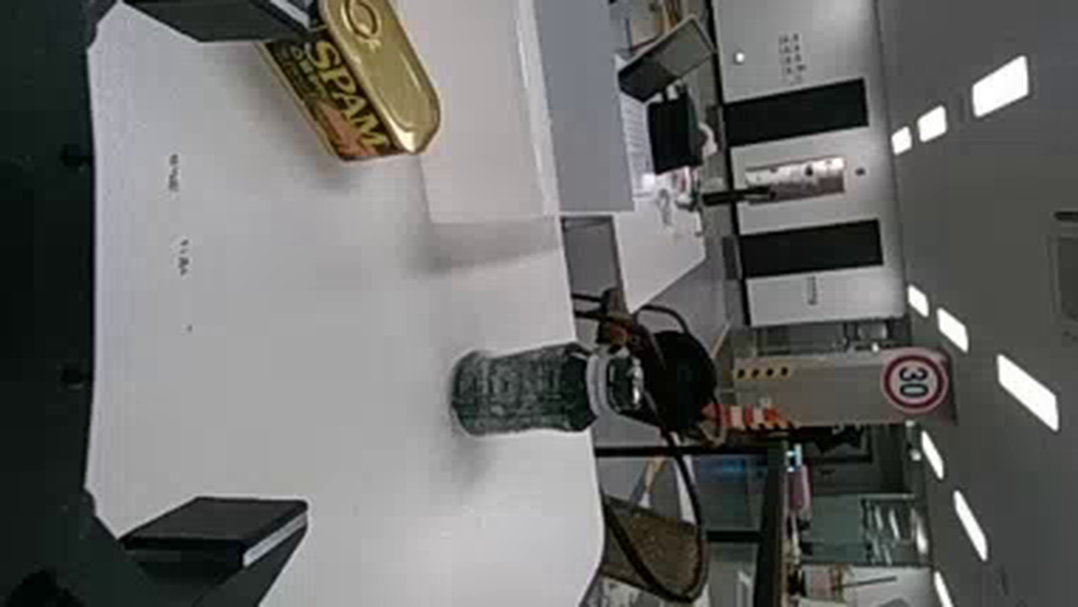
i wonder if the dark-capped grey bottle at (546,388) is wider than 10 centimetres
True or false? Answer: False.
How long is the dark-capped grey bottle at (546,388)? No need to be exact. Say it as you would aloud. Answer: Fourteen centimetres.
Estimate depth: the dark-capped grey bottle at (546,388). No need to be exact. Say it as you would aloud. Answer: Forty-three centimetres.
